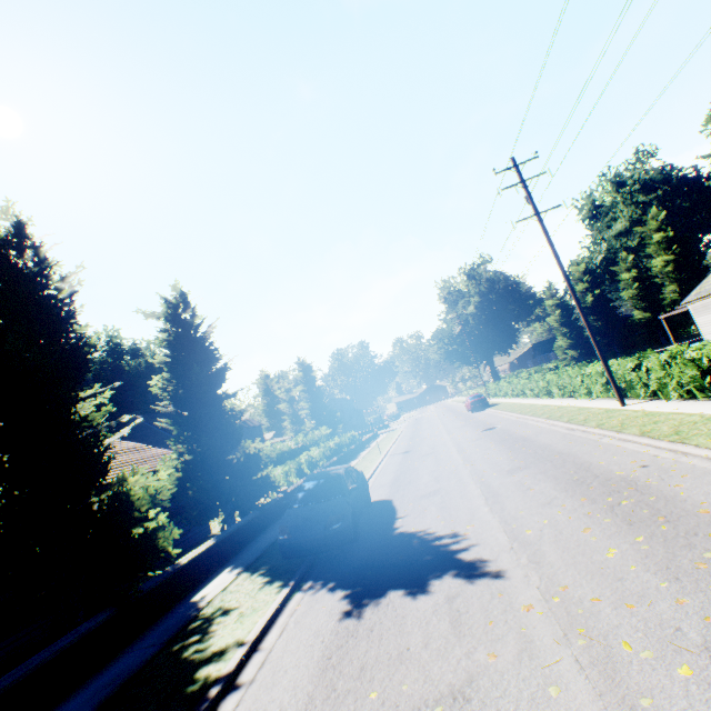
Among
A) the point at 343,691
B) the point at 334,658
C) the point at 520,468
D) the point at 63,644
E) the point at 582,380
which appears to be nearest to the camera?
the point at 343,691

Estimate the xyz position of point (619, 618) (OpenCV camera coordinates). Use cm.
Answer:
(286, 285, 386)

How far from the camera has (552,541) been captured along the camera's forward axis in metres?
5.89

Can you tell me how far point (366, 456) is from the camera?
87.8 feet

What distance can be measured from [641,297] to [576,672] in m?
54.1

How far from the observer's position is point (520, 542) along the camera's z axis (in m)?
6.21

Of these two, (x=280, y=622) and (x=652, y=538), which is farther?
(x=280, y=622)

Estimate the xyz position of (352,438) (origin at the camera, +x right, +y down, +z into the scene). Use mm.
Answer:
(-271, 8068, 34656)

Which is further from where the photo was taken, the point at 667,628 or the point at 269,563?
the point at 269,563

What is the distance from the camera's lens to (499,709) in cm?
326

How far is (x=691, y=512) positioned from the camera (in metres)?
5.43

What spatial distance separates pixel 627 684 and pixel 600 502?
430 cm

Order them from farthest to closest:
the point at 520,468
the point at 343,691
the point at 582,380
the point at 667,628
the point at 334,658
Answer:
the point at 582,380, the point at 520,468, the point at 334,658, the point at 343,691, the point at 667,628

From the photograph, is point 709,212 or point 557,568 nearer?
point 557,568

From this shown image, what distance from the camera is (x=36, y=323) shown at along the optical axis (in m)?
8.78

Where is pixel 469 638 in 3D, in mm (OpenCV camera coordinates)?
(1374, 3411, 4289)

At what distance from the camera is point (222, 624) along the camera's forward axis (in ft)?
21.5

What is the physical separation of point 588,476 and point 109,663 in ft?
34.4

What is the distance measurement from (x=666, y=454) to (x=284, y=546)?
9.07 metres

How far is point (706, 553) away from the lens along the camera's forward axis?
173 inches

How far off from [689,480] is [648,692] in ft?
16.7

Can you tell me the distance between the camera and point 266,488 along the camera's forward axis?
15.2 metres

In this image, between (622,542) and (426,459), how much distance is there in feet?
41.2
